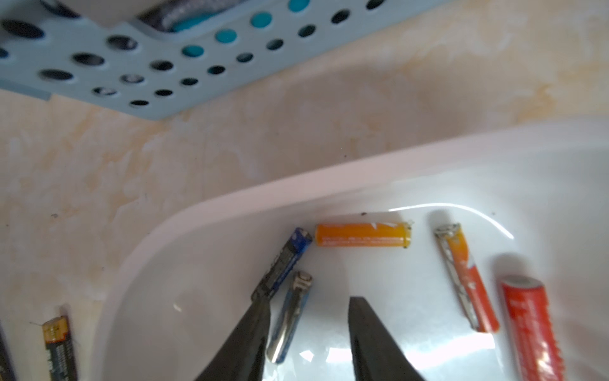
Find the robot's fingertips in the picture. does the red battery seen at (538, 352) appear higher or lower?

The red battery seen at (538, 352) is lower in the picture.

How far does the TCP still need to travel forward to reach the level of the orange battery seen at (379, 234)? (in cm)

Looks like 1.6 centimeters.

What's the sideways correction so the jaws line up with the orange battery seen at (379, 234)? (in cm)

Should be 3.3 centimeters right.

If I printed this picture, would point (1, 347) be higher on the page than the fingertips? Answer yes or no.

No.

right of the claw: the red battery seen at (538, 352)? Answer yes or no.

Yes

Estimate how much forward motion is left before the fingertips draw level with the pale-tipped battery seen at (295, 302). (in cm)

1.0 centimeters in the pointing direction.

